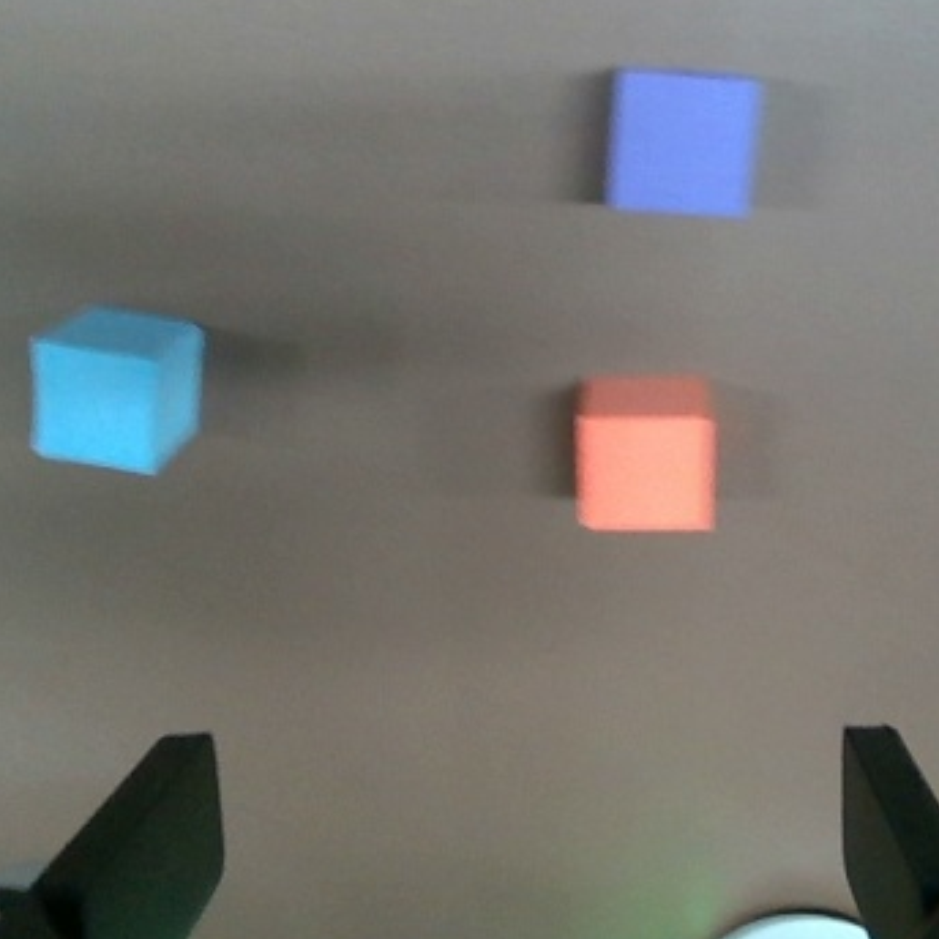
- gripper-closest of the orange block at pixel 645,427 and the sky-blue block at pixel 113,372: orange block
